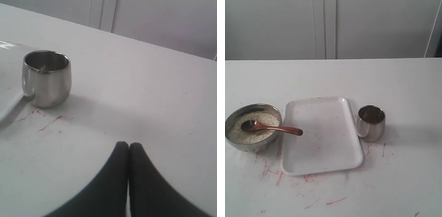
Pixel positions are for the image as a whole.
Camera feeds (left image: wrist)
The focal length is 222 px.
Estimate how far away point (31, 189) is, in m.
0.269
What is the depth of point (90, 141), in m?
0.349
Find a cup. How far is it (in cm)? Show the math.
Pixel: (46, 79)
Edge pixels: (46, 50), (46, 108)
Apparent size = 108 - 50 = 58 px
Actual size ≈ 9.8 cm
Distance from the camera = focal length * actual size / apparent size = 222 * 9.8 / 58 = 37.5 cm
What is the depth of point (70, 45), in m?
0.613
